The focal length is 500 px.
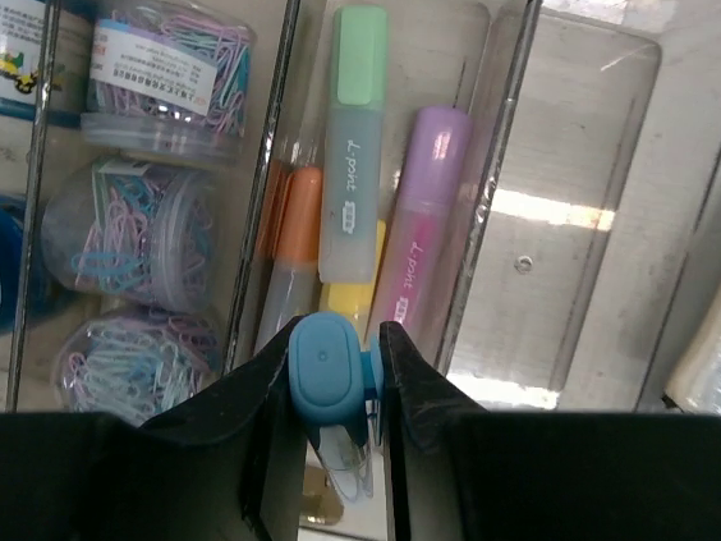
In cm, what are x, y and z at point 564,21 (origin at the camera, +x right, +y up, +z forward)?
(9.1, 11.1, 22.2)

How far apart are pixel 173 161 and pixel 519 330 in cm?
17.5

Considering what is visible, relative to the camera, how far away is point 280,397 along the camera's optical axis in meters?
0.10

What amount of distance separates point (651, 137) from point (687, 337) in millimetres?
100

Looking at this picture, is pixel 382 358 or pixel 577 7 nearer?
pixel 382 358

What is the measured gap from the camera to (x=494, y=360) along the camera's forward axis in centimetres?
25.0

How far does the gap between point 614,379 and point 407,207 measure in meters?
0.14

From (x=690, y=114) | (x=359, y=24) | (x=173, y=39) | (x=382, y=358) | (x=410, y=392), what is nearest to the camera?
(x=410, y=392)

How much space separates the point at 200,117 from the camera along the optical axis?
0.595 ft

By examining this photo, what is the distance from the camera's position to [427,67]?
22.6 centimetres

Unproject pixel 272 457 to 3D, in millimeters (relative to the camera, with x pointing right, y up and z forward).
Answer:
(-16, -34, 90)

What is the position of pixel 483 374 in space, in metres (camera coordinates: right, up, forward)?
(0.062, -0.052, 0.251)

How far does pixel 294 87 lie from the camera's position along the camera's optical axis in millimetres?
210

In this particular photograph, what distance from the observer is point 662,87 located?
0.740ft

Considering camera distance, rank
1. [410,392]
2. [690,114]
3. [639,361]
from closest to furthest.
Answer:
[410,392] < [690,114] < [639,361]

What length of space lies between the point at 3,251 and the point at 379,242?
15.0 cm

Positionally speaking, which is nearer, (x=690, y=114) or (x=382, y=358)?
(x=382, y=358)

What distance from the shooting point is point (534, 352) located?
24.9 centimetres

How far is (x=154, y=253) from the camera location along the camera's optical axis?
0.19 metres

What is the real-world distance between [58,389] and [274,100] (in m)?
0.15

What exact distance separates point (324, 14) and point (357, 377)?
0.18 metres

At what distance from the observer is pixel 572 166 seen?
0.23 metres

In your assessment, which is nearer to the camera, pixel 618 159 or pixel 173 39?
pixel 173 39
